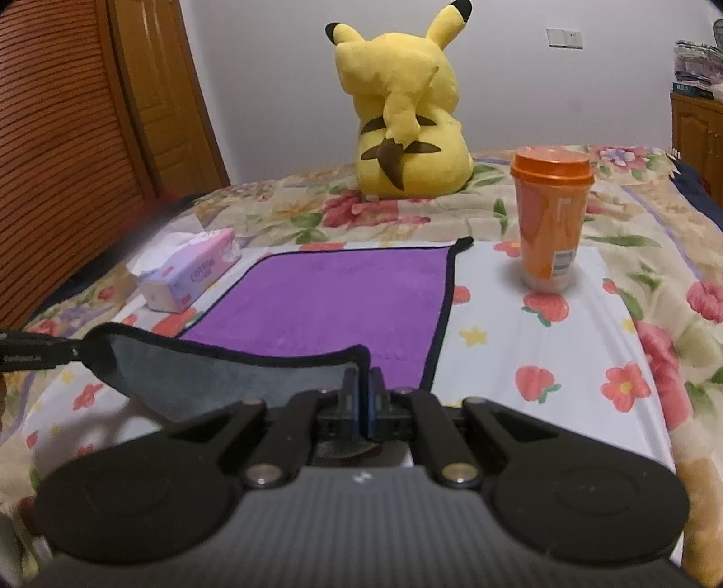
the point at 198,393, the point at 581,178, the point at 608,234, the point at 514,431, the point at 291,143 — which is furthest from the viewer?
the point at 291,143

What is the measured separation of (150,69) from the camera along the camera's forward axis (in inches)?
46.41

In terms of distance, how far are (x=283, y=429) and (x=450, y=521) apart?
0.147 ft

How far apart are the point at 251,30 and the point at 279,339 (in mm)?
1835

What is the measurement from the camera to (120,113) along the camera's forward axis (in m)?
0.691

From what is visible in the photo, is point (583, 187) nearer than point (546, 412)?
No

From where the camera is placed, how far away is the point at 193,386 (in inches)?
7.16

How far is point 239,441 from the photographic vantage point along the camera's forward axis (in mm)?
68

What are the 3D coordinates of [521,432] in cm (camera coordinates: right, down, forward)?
(3.9, 3.3, 7.1)

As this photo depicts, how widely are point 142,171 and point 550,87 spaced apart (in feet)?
5.427

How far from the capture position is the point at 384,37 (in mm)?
511

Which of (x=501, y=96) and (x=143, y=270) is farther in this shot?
(x=501, y=96)

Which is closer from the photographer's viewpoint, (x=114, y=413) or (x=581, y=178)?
(x=581, y=178)

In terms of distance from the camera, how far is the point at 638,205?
0.449 meters

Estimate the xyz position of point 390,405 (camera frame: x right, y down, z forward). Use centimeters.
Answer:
(0.8, 3.3, 9.8)

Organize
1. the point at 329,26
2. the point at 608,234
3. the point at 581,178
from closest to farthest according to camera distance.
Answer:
1. the point at 581,178
2. the point at 608,234
3. the point at 329,26

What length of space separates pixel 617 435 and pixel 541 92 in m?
1.554

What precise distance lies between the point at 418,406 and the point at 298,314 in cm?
27.5

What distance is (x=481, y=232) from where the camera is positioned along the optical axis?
0.460 m

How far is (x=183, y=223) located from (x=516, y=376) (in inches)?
19.72

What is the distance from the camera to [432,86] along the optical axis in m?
0.535

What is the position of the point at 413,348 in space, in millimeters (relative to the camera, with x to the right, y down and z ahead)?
(41, 43, 275)

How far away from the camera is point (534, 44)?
1.022 meters
